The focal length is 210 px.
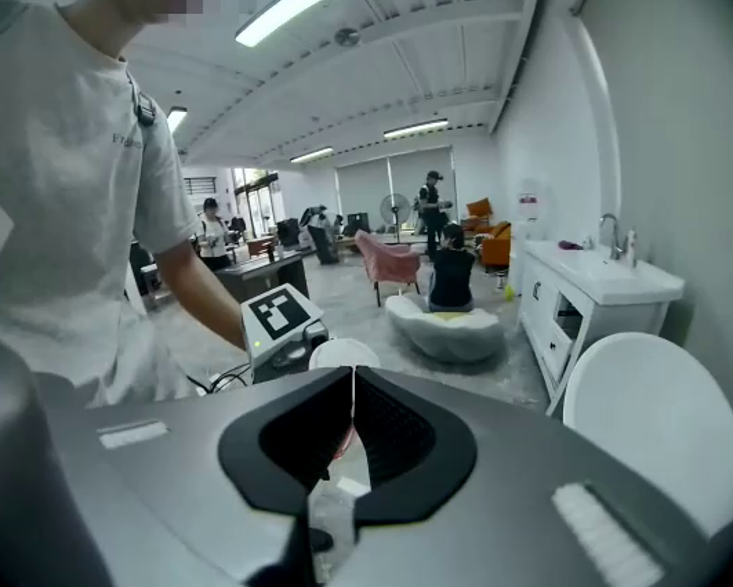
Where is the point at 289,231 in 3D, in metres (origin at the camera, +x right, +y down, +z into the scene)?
(-2.299, -1.818, 5.736)

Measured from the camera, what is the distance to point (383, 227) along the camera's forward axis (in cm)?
538.2

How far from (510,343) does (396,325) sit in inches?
36.94

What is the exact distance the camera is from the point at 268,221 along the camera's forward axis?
5567 millimetres

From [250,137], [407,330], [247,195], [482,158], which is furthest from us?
[247,195]

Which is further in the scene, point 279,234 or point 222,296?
point 279,234

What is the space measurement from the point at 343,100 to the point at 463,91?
1890mm

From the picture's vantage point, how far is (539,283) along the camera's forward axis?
1.10m

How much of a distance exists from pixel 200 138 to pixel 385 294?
13.317ft

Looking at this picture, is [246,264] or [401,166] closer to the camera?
[246,264]

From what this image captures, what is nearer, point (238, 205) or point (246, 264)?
point (246, 264)

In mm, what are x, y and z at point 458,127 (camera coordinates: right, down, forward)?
(2165, -3676, 3634)

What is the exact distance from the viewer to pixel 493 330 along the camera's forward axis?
1.24 metres

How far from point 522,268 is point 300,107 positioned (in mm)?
3745

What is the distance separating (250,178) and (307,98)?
390.7 cm

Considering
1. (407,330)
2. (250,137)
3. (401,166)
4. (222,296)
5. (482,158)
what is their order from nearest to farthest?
(222,296), (407,330), (250,137), (482,158), (401,166)

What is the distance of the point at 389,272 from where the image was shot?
88.94 inches

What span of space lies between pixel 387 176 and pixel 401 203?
0.79 meters

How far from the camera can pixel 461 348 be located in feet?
4.16

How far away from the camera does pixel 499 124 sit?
2.87 metres

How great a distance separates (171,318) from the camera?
8.666 ft

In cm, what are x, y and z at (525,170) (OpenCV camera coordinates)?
(217.7, -157.9, 213.0)

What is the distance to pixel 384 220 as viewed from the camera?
5160 mm
